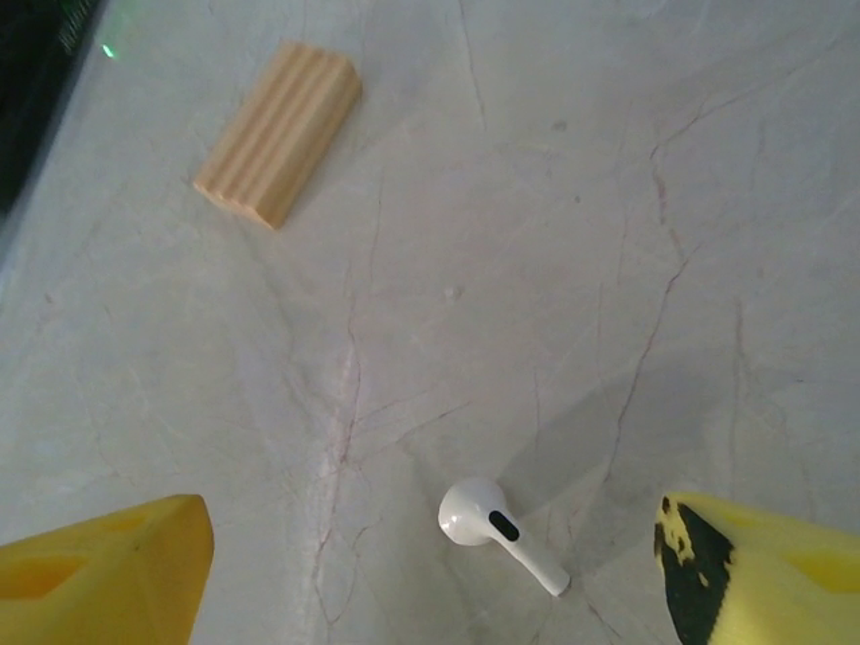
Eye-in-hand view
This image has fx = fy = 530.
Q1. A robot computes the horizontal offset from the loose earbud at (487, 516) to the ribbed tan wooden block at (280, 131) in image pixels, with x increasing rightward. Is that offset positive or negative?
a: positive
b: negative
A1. b

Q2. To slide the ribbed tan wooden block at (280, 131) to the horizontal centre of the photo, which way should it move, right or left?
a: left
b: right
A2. b

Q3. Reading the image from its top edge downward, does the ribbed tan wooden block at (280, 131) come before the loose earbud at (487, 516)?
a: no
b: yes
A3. b

